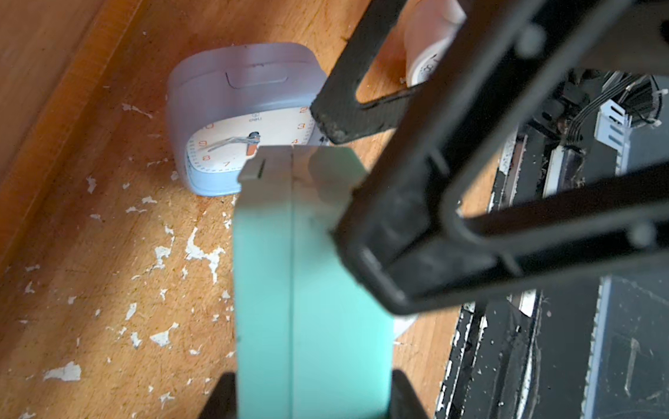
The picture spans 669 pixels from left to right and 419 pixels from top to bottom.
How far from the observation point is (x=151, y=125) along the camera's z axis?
0.253 metres

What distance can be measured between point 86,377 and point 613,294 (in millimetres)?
398

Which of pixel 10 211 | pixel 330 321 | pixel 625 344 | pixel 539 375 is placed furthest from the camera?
pixel 625 344

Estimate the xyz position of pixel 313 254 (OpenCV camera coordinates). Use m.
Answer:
(-0.004, 0.007, 0.076)

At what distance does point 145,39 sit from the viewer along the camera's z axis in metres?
0.259

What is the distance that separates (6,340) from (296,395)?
220 mm

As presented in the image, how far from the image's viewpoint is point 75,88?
0.722 feet

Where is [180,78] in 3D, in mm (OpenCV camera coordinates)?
(-76, -61, 184)

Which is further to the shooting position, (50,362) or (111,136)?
(111,136)

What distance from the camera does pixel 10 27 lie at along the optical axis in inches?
9.07

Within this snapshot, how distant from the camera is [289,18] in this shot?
0.297 metres

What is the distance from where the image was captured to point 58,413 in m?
0.219

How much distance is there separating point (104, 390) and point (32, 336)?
0.160 feet

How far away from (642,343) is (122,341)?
0.402 metres

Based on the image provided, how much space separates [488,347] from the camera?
316 millimetres

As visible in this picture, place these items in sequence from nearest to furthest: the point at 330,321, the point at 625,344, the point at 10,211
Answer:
the point at 330,321 → the point at 10,211 → the point at 625,344

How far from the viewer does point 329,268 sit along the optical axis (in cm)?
7.7

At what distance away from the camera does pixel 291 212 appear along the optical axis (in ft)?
0.242

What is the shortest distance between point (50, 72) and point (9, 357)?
160 millimetres

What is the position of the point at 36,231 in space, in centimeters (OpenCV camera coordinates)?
(-17.7, 1.1, 22.5)

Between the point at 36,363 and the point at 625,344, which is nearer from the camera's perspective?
the point at 36,363
